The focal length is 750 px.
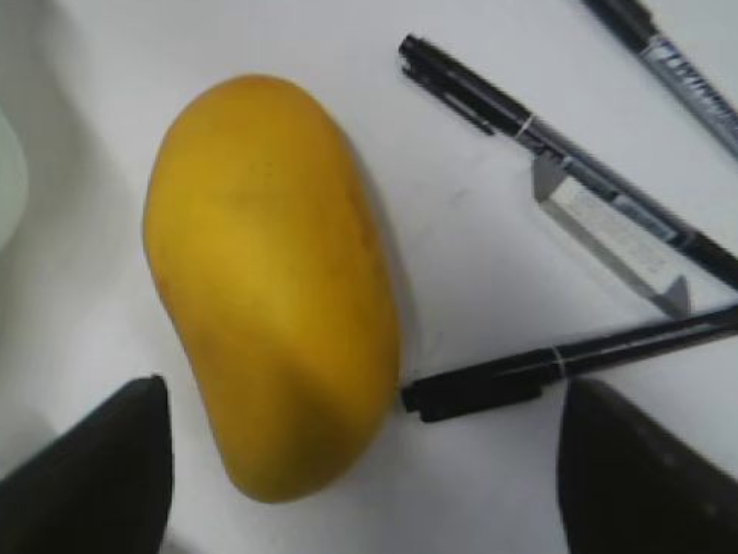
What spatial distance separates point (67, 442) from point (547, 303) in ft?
0.57

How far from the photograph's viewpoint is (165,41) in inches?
9.64

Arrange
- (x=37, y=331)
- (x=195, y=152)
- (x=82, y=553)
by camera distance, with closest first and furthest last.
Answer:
(x=82, y=553), (x=195, y=152), (x=37, y=331)

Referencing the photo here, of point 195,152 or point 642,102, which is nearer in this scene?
point 195,152

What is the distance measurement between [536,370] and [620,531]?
0.14 m

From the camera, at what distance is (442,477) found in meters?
0.24

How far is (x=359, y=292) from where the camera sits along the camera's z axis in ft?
0.64

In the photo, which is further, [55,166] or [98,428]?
[55,166]

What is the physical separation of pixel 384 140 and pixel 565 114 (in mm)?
61

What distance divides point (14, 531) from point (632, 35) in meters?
0.23

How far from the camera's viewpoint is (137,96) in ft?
0.80

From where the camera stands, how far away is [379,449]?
0.24 meters

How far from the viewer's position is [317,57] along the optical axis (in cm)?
24.6

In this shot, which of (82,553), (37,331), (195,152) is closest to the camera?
(82,553)

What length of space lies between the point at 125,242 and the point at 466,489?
132mm

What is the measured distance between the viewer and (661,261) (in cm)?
23.2

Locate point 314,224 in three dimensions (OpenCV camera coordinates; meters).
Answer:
(-0.014, -0.013, 0.191)

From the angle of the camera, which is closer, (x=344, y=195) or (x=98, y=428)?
(x=98, y=428)

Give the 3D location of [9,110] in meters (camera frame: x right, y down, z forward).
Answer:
(-0.118, -0.055, 0.240)

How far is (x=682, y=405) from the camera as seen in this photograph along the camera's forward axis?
0.24 meters

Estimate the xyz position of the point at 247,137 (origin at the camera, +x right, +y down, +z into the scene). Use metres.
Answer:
(-0.032, -0.036, 0.193)

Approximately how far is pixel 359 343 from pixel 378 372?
0.01m

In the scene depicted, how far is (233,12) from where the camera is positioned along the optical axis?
9.71 inches
